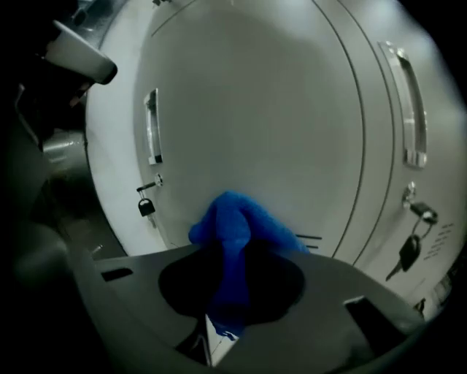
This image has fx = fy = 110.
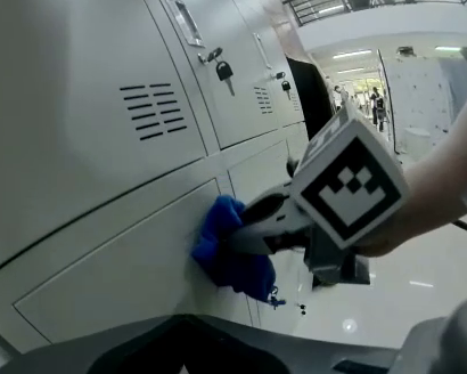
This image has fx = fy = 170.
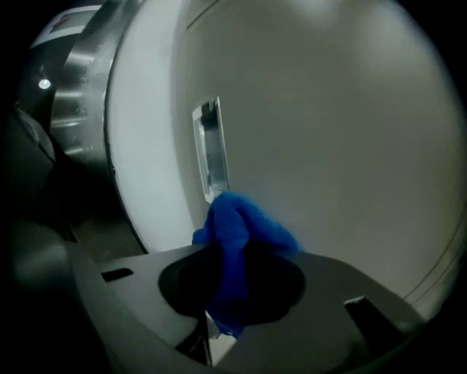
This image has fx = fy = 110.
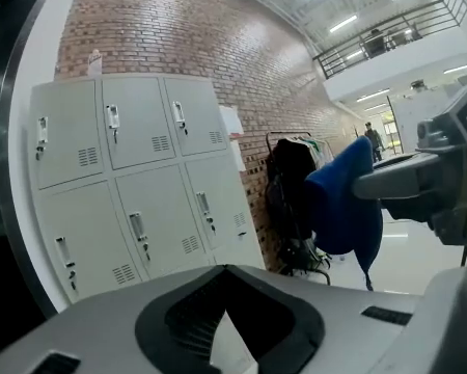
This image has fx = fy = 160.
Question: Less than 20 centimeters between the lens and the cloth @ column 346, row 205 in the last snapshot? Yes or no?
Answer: Yes.

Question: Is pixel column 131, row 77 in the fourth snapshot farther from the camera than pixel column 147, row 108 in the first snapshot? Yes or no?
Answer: Yes.

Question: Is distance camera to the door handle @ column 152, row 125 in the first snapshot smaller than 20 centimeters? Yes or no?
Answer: Yes.

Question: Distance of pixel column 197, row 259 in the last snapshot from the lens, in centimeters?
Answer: 70.4

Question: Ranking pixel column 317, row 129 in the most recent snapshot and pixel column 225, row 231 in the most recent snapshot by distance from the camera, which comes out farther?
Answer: pixel column 317, row 129 in the most recent snapshot

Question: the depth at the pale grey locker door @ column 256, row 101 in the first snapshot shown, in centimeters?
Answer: 7.0

